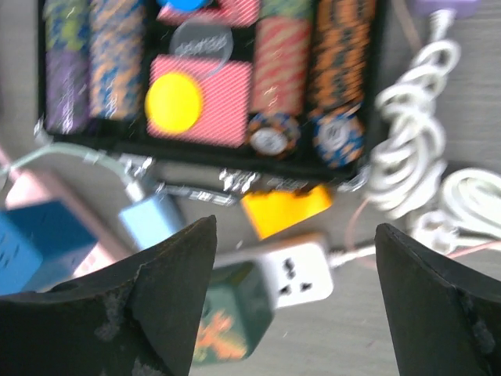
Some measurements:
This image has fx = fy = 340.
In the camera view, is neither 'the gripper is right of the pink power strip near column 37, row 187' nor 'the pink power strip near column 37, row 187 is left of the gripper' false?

Yes.

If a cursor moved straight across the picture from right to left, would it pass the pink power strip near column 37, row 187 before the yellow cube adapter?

No.

